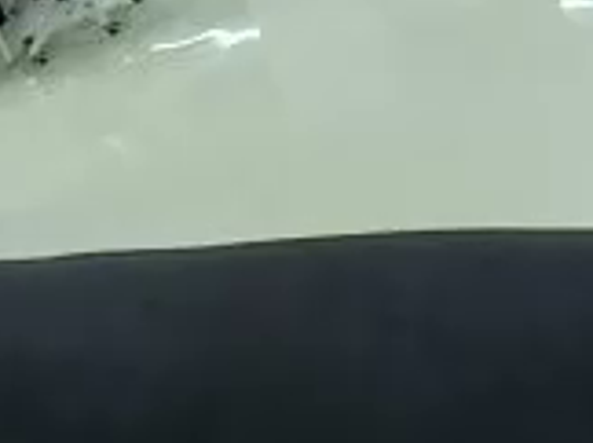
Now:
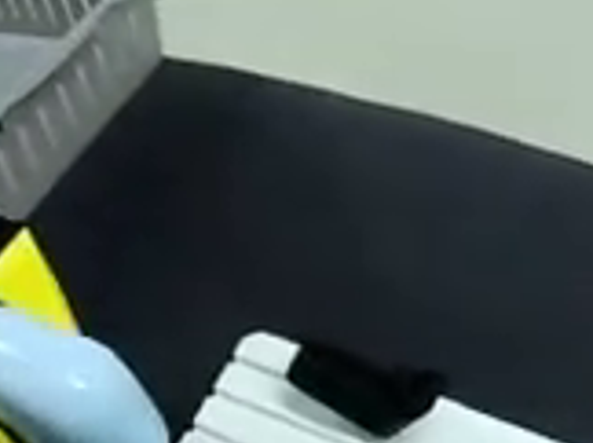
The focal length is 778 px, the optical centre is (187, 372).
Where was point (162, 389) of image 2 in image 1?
out of view
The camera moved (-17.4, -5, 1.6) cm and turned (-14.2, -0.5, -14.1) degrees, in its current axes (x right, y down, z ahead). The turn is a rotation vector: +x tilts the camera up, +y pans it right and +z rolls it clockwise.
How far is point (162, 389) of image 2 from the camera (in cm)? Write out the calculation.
In image 1: out of view, so can't triangulate
Estimated depth ≈ 37.7 cm
